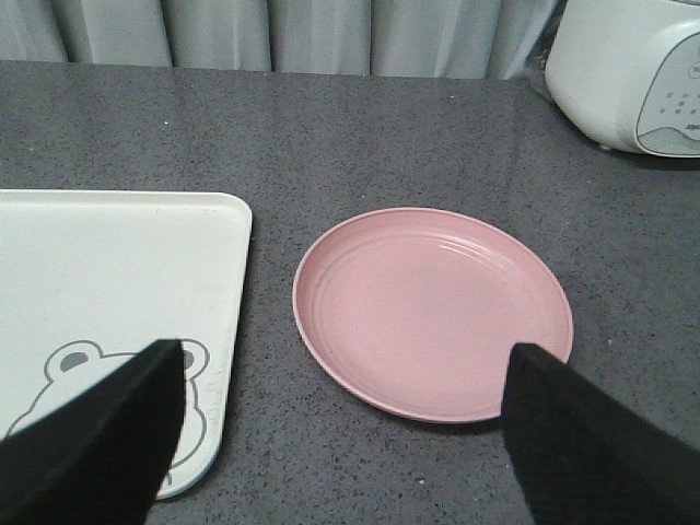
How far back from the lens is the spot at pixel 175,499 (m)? about 0.305 m
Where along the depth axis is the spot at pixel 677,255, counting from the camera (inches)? about 19.0 in
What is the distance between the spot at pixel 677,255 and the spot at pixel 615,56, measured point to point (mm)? about 202 mm
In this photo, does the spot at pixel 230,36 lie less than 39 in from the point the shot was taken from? yes
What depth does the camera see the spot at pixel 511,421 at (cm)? about 11.4 cm
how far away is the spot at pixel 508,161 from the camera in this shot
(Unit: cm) about 58.0 cm
